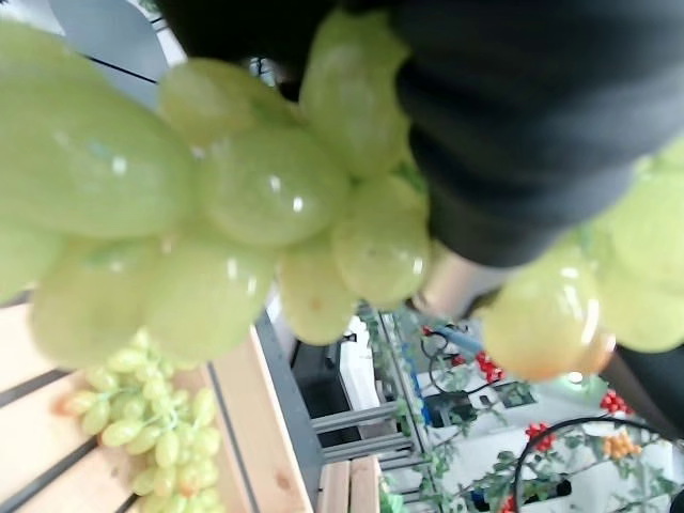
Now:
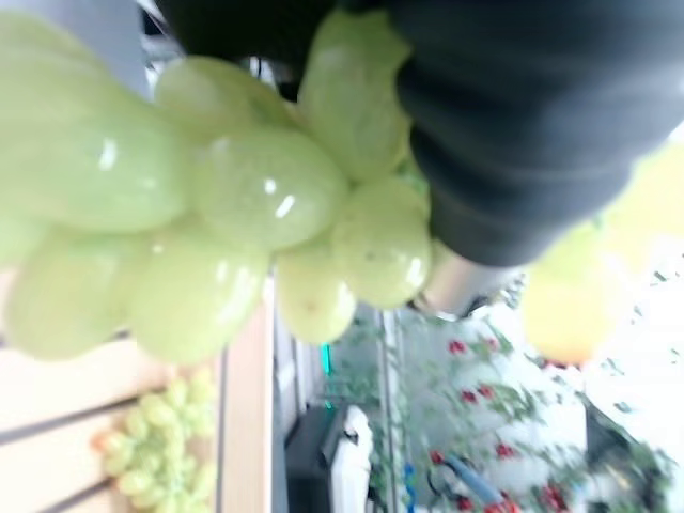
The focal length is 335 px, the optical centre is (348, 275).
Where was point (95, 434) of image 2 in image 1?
[54, 400]
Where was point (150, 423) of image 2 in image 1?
[116, 372]
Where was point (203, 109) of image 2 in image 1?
moved
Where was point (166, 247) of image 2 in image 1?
moved
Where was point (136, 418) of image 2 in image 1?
[95, 371]
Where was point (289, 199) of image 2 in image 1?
moved
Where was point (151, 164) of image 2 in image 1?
moved
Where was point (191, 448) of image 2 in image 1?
[178, 382]
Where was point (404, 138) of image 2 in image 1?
moved
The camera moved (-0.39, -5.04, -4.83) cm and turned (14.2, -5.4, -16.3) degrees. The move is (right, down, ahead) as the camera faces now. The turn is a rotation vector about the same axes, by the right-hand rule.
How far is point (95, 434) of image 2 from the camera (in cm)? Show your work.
Same point in image 1: (54, 400)
Lens distortion: small
With the camera's turn undone = (54, 400) rotated by (-14.2, 5.4, 16.3) degrees = (47, 400)
Shift in x = 47 - 95 = -48 px
Pixels from centre = 47 - 348 = -301 px
Depth = (focal length * move right - pixels from centre * move ahead) / shift = (335 * (-0.39) - (-301) * (-4.83)) / (-48) = (-130.65 - 1453.83) / (-48) = -1584.48 / (-48) = 33.0 cm
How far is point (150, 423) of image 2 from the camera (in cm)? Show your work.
Same point in image 1: (116, 372)
Lens distortion: small
With the camera's turn undone = (116, 372) rotated by (-14.2, 5.4, 16.3) degrees = (114, 390)
Shift in x = 114 - 150 = -36 px
Pixels from centre = 114 - 348 = -234 px
Depth = (focal length * move right - pixels from centre * move ahead) / shift = (335 * (-0.39) - (-234) * (-4.83)) / (-36) = (-130.65 - 1130.22) / (-36) = -1260.87 / (-36) = 35.0 cm
